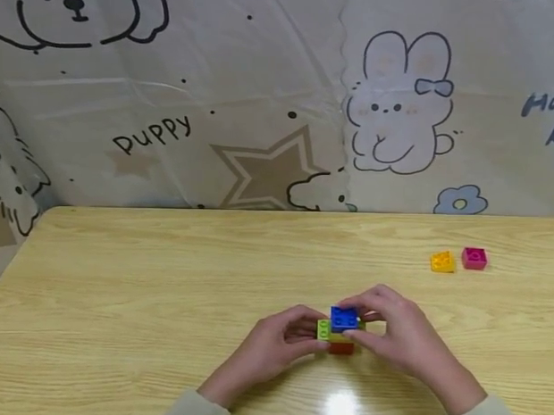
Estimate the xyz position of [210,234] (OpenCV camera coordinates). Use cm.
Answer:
(-11.7, 5.3, 78.2)

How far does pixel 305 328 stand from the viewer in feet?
1.914

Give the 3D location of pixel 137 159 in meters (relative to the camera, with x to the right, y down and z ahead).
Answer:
(-0.236, -0.091, 0.769)

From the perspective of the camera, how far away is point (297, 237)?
0.764 m

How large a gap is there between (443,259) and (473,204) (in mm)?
153

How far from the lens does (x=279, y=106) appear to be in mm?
659

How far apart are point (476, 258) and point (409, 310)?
0.261 m

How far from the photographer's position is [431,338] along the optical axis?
472mm

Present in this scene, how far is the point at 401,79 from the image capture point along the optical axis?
62.2 cm

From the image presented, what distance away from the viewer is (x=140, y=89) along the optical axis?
26.40 inches

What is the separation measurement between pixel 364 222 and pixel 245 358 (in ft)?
1.223

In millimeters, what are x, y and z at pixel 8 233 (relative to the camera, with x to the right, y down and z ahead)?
(-430, 48, 734)

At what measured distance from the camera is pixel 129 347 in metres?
0.618

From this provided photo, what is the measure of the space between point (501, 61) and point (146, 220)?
63.8 centimetres

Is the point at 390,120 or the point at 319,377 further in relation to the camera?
the point at 390,120

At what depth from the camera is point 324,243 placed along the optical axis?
745mm

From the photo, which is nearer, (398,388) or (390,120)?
(398,388)

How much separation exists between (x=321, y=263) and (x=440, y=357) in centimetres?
28.8

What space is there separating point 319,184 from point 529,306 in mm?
391

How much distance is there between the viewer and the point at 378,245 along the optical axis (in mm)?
735
